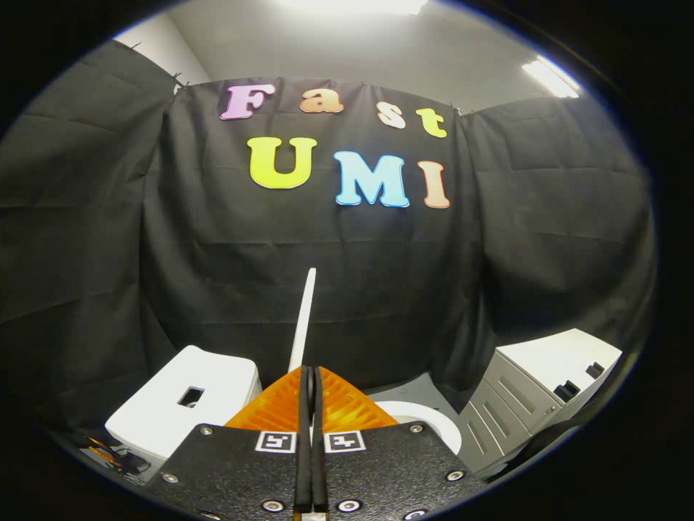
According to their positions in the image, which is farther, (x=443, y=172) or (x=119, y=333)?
(x=443, y=172)

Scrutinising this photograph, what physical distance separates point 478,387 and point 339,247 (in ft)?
2.885

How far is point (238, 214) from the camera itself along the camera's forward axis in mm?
935

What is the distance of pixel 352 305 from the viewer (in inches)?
42.58

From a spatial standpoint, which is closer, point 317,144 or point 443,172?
point 317,144

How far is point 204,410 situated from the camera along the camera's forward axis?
0.255m

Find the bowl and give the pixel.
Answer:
(425, 420)

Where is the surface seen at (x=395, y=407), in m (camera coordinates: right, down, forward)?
(0.143, 0.434, 0.497)

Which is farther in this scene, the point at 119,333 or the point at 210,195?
the point at 210,195

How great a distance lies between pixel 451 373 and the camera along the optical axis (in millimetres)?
1240

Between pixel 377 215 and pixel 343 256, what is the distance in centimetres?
28.1

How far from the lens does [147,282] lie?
2.503ft

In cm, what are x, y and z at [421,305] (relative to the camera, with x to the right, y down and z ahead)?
(40.8, 27.2, 121.4)

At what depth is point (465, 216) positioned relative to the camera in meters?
1.264

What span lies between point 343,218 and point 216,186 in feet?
1.997

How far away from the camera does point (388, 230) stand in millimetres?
1128

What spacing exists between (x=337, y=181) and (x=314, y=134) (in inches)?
12.85

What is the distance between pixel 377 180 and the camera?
43.90 inches
